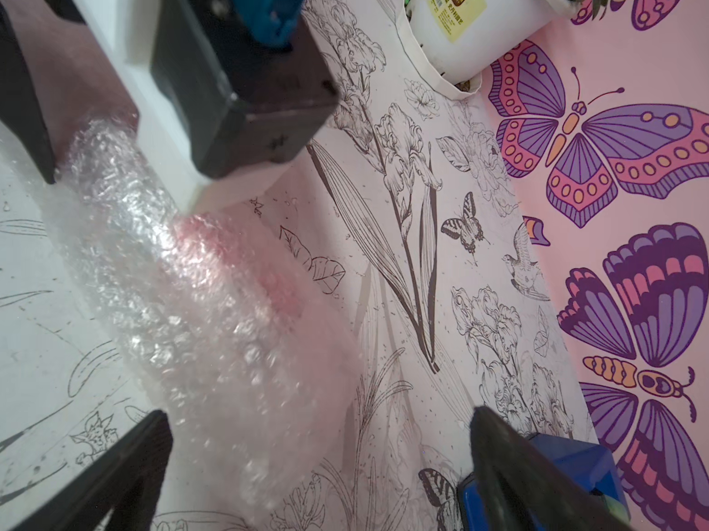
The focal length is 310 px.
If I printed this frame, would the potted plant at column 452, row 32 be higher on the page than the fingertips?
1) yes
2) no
1
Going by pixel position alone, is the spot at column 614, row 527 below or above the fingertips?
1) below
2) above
1
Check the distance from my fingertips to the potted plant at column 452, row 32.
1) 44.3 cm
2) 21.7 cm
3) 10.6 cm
1
